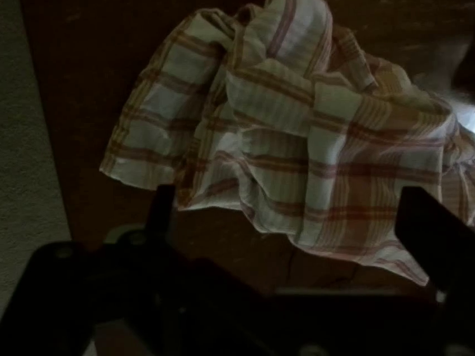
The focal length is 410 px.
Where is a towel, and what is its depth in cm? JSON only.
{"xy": [287, 126], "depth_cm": 25.0}
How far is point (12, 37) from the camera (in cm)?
87.9
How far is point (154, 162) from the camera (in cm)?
28.7
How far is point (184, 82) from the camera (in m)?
0.264
